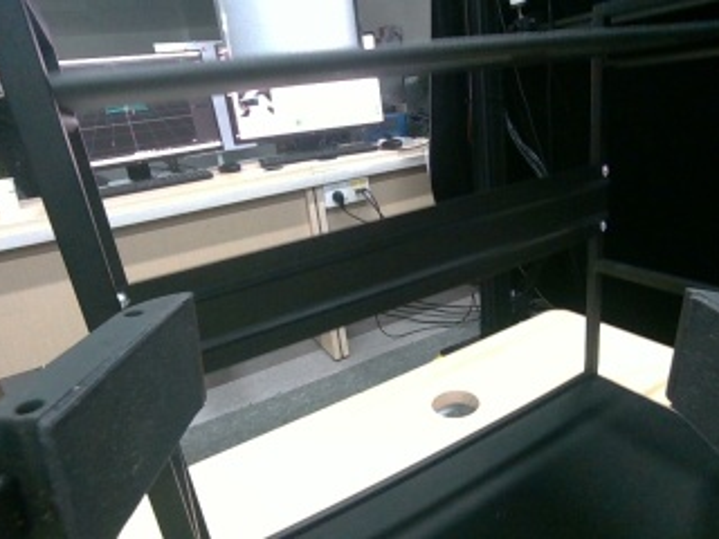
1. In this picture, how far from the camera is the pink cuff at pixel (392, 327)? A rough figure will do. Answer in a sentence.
I can't tell, because I don't see any pink cuff.
2. Find a monitor. Give the pixel, then the depth in cm.
(306, 106), 208 centimetres
